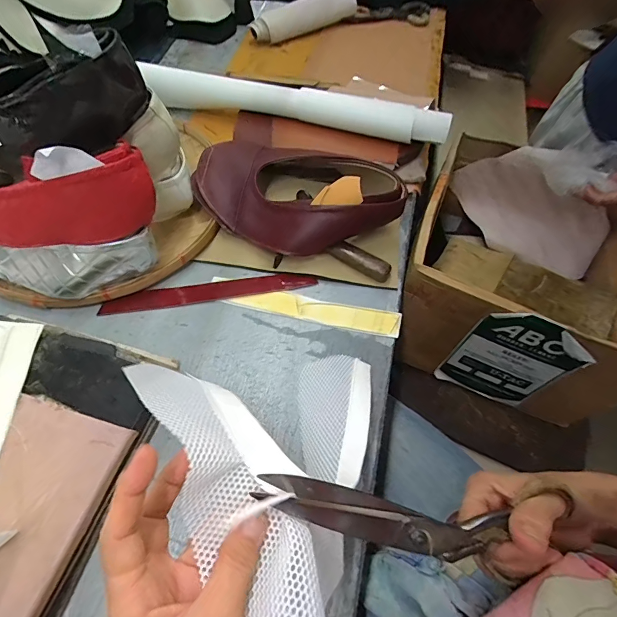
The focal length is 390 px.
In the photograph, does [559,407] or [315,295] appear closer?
[315,295]

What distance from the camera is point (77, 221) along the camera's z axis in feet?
1.237

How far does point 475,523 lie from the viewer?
26.9 centimetres

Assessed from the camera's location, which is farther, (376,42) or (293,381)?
(376,42)

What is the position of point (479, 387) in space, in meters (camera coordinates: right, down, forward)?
(0.272, 0.126, 0.621)

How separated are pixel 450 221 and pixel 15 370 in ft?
2.489

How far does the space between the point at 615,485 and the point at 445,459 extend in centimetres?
23.2

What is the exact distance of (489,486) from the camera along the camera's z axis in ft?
1.005

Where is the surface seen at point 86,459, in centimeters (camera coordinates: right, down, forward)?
(-19.7, 13.4, 34.8)

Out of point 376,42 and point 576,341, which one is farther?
point 376,42

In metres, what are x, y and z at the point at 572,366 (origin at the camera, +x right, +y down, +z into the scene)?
(0.336, 0.073, 0.498)

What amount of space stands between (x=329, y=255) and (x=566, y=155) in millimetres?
394

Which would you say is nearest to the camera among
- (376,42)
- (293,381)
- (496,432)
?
(293,381)

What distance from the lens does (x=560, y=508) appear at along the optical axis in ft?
0.864

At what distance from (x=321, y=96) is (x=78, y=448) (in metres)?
0.575

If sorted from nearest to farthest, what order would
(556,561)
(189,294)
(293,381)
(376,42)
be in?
1. (556,561)
2. (293,381)
3. (189,294)
4. (376,42)

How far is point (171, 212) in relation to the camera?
1.684 feet

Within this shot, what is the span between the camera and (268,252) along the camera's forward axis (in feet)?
1.677

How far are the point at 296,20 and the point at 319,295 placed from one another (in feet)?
2.123

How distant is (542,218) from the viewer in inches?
29.02

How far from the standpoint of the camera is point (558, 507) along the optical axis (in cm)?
26.4

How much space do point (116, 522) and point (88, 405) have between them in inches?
7.58

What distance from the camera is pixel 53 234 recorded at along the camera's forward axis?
0.396 m
